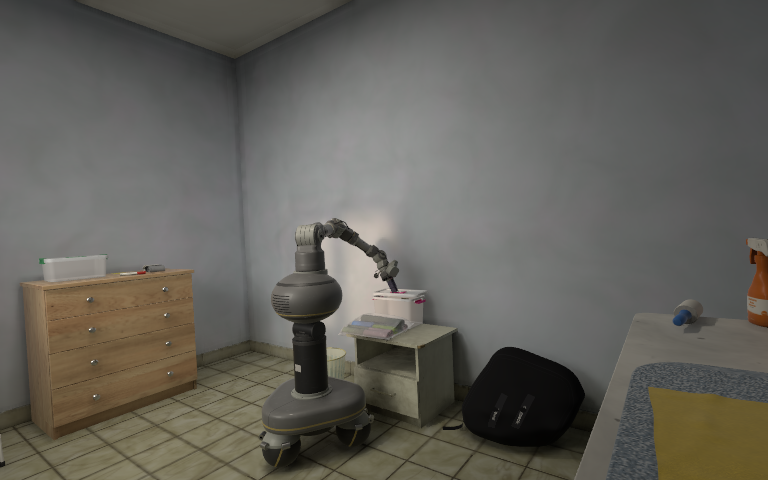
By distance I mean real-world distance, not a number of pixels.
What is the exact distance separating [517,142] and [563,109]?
260mm

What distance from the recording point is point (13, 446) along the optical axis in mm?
2031

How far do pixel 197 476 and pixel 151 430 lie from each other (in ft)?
2.054

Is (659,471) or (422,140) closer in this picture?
(659,471)

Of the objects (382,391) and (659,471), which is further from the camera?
(382,391)

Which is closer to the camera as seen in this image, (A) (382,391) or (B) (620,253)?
(B) (620,253)

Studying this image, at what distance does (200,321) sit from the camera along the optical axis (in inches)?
124.98

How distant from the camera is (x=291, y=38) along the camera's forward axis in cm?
304.2

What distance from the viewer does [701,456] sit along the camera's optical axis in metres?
0.400

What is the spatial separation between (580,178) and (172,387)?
271.6cm

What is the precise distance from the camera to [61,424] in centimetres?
208.5

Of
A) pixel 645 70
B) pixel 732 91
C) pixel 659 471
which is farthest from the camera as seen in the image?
pixel 645 70

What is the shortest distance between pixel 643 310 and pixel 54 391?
2.954 m

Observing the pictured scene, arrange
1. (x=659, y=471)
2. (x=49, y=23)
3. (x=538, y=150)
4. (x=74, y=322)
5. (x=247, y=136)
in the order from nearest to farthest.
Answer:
(x=659, y=471)
(x=538, y=150)
(x=74, y=322)
(x=49, y=23)
(x=247, y=136)

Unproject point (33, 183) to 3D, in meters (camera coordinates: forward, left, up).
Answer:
(2.359, 2.102, 0.339)

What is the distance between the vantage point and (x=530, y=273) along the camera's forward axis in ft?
6.765

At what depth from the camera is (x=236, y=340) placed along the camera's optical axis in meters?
3.432

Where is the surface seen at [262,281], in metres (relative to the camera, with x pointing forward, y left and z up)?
(3.397, 1.049, -0.358)

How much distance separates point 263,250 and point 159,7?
1.871m

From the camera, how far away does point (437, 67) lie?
7.618 ft

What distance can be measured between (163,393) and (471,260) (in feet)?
6.984

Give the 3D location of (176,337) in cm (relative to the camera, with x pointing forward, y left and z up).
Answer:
(257.7, 135.9, -63.9)

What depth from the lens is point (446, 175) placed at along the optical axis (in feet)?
7.613
